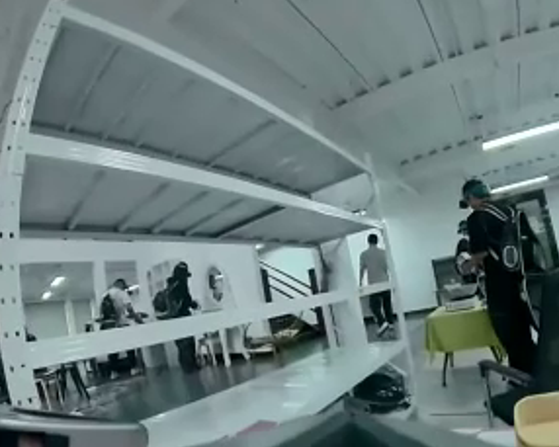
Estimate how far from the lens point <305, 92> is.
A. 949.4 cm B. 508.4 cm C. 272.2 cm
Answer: C.
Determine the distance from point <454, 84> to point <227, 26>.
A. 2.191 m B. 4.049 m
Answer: A.
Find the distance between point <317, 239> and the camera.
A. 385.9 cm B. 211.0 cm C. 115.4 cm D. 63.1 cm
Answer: B.
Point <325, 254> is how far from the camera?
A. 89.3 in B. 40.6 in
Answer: A.
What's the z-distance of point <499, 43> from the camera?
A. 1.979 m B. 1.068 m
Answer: A.
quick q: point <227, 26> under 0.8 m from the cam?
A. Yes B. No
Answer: B.
